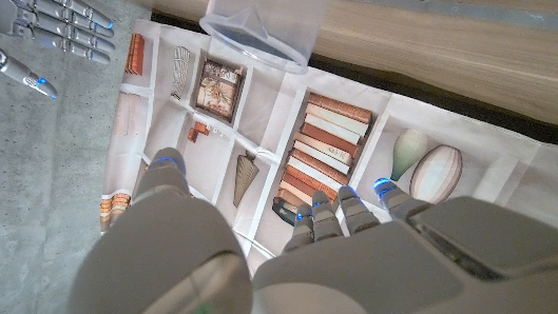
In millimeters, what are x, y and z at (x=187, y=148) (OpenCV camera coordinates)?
(-269, -23, 668)

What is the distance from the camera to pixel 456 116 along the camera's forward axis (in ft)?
1.272

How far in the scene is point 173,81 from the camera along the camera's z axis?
2.327 feet

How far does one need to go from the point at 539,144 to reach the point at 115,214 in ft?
3.623

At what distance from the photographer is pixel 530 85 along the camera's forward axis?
28.9 centimetres

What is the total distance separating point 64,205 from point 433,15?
3.913ft

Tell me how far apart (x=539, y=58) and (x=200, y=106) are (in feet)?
2.004

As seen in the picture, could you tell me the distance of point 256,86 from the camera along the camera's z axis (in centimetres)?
55.9

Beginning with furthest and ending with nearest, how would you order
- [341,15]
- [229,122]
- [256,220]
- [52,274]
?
[52,274], [229,122], [256,220], [341,15]

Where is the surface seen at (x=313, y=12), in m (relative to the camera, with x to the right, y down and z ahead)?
(0.021, -0.083, 0.156)

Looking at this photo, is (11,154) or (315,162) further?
(11,154)

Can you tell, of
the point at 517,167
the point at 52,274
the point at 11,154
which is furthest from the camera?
the point at 52,274

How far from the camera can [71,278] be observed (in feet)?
3.147

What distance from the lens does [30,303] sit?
855mm

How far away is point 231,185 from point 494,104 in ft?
1.705

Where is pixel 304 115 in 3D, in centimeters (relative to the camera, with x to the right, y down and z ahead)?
(5.0, -7.7, 49.8)

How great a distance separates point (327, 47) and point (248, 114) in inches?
8.81

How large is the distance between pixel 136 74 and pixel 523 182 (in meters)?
0.916

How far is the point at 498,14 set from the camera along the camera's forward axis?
0.668 feet

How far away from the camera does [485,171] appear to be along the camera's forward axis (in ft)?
1.240

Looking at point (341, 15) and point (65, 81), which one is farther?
point (65, 81)

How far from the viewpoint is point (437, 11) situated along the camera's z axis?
228 mm

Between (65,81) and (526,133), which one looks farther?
(65,81)
